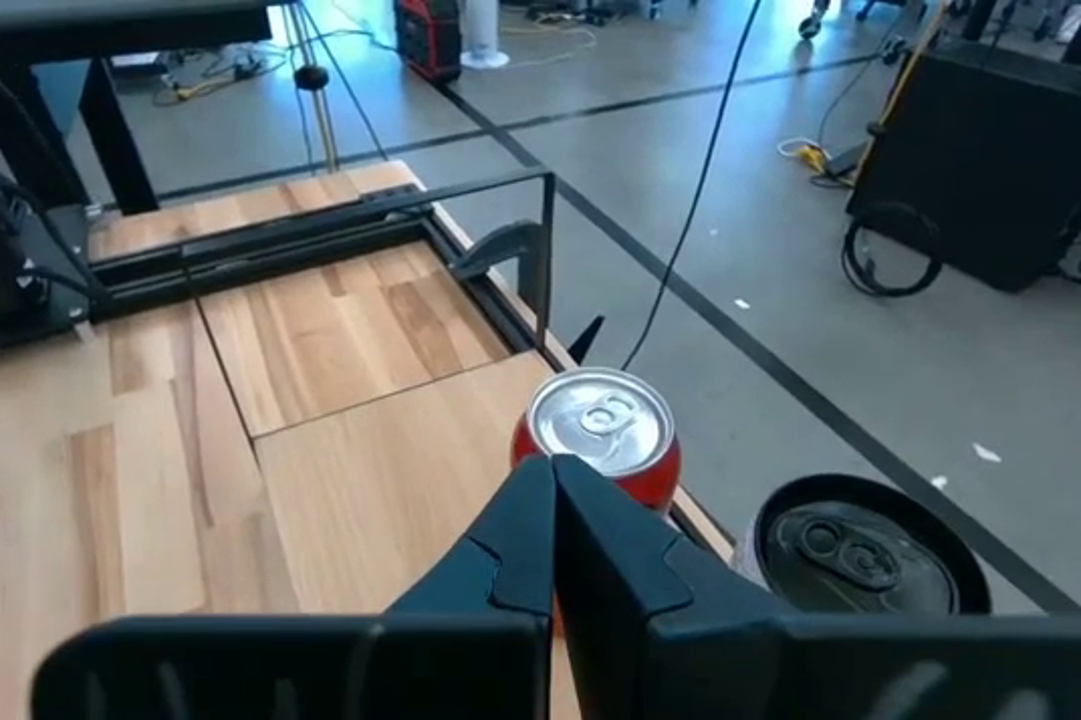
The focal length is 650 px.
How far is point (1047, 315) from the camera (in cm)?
191.2
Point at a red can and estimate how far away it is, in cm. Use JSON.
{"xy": [595, 416], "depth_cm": 24.5}
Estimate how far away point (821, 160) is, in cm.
262.9
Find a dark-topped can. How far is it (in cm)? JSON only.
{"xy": [848, 547], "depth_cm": 16.6}
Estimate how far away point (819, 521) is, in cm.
17.2
